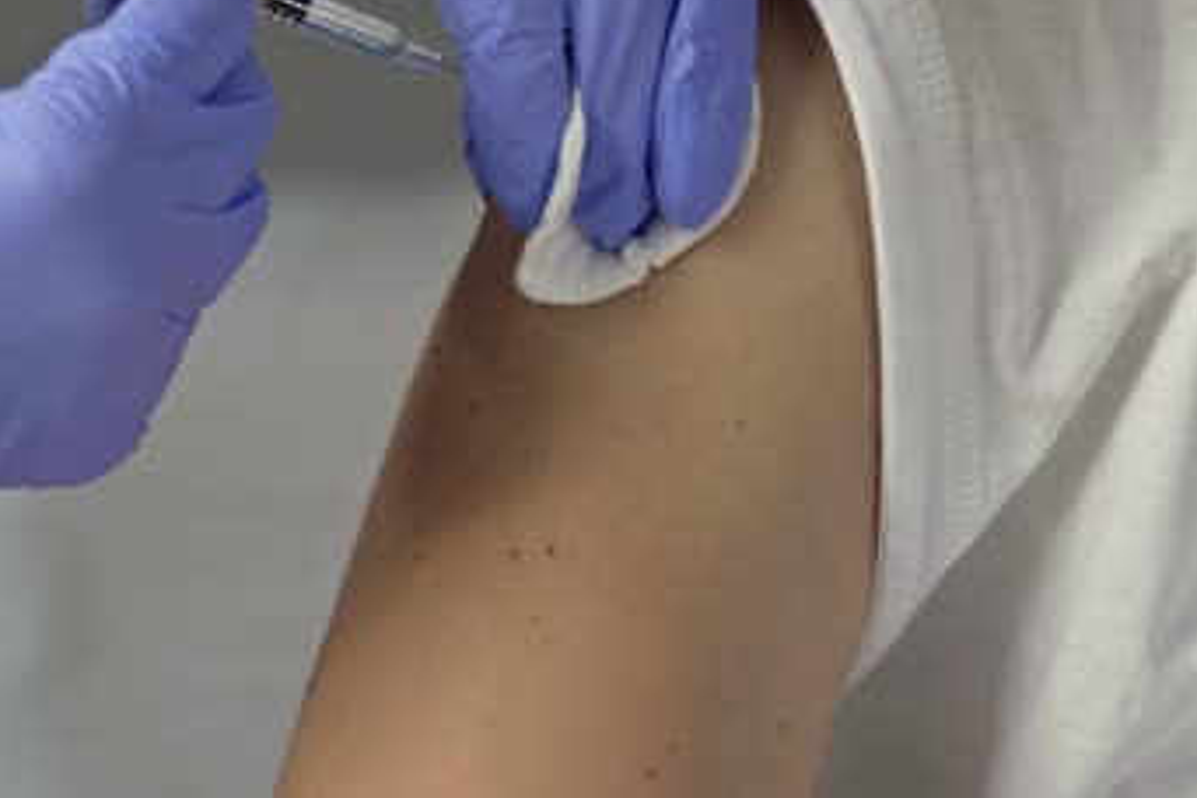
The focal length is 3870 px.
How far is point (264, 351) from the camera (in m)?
1.013
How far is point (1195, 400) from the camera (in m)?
0.760
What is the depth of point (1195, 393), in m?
0.759
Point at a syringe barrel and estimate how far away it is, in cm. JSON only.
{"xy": [330, 19], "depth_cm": 78.7}
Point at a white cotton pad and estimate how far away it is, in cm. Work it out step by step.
Location: (589, 264)
Edge pixels: (519, 278), (757, 152)
Apparent span = sqrt((757 - 519)^2 + (278 - 152)^2) = 269 px
Actual span: about 5.2 cm
Distance = focal length * actual span / apparent span = 3870 * 5.2 / 269 = 74.8 cm
